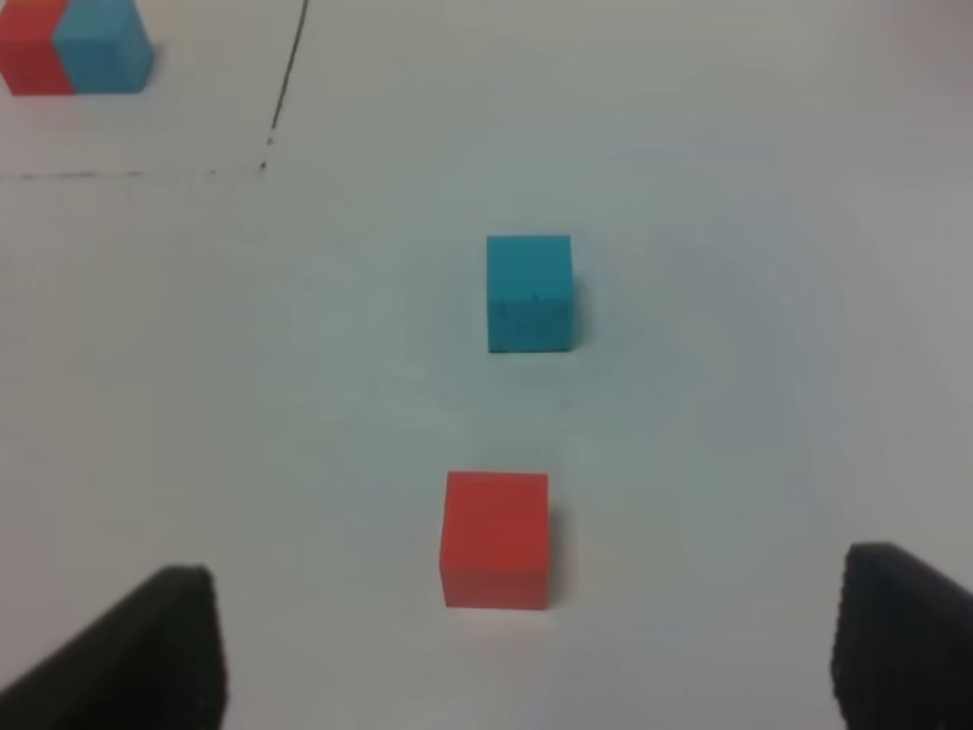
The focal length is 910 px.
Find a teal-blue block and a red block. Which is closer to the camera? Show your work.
Teal-blue block: pixel (528, 291), depth ~ 39.5 cm
Red block: pixel (497, 537), depth ~ 32.5 cm
Comparison: 32.5 < 39.5
Closer to the camera: red block
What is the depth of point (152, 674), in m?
0.10
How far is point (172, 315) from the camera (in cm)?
43.7
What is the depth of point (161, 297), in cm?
44.5
